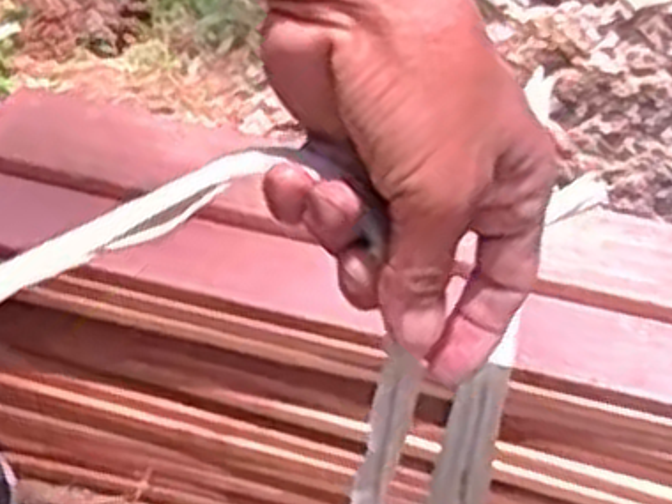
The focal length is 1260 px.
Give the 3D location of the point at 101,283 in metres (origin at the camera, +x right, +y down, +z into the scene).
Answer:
(-0.116, 0.017, 0.639)

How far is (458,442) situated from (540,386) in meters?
0.06

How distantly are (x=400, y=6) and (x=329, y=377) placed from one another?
0.31 metres

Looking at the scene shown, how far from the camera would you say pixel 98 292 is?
2.103 feet

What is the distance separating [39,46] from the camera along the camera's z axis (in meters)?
1.09

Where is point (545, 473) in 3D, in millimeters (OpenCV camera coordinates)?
(106, 111, 624)

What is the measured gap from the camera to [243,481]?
69.9 centimetres

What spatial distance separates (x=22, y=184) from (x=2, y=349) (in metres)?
0.10

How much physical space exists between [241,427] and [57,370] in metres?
0.11

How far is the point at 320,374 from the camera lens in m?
0.63

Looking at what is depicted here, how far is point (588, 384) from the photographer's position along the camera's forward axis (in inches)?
22.87

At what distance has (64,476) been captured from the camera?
0.74 meters

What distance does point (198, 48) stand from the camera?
3.573 ft

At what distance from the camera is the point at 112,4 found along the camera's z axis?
1.10 metres

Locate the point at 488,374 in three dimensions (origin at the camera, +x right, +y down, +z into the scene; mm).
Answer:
(73, 59, 597)

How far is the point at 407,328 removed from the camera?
0.39m

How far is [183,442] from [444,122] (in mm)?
394

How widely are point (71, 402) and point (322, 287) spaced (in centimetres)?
18.5
